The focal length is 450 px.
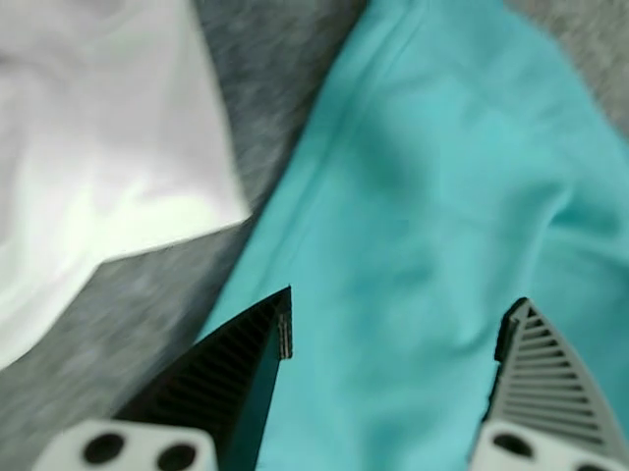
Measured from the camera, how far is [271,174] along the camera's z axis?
15.5 cm

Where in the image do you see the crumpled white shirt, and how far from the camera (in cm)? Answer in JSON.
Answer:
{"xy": [98, 148], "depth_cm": 13.5}

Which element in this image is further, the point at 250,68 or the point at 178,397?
the point at 250,68

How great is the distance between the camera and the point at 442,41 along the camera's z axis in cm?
15.3

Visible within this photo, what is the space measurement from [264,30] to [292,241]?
7.0cm

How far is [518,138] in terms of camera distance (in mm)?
162

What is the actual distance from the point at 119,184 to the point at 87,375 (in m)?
0.070

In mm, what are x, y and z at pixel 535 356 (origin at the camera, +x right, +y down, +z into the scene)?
(49, 27, 97)

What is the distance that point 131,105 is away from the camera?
0.135 metres

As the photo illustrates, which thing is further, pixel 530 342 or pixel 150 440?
pixel 530 342

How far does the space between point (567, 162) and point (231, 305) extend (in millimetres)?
133

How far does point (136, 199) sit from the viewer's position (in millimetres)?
143

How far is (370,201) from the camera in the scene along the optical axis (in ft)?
0.524

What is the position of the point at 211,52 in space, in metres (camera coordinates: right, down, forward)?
(-0.030, -0.057, 0.143)

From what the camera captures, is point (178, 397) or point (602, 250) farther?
point (602, 250)

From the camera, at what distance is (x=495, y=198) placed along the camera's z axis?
0.166 meters

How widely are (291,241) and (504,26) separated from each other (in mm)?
103

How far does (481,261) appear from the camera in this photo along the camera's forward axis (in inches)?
6.65
